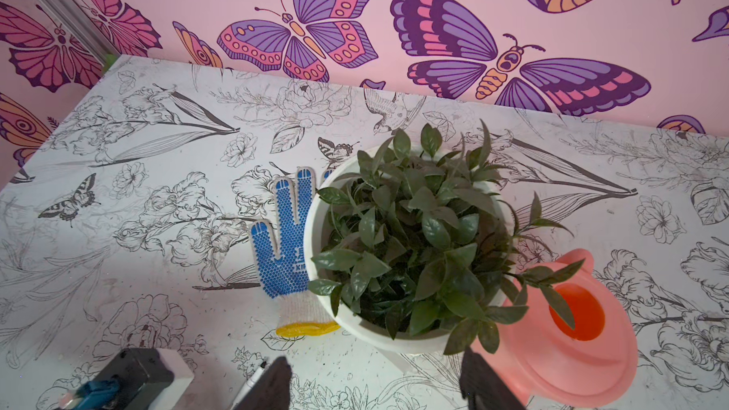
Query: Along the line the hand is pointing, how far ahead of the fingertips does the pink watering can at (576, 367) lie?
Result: Approx. 0.062 m
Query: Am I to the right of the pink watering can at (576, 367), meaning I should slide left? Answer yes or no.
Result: No
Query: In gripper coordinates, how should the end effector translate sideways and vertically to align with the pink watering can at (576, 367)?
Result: 0.141 m to the right; 0.086 m down
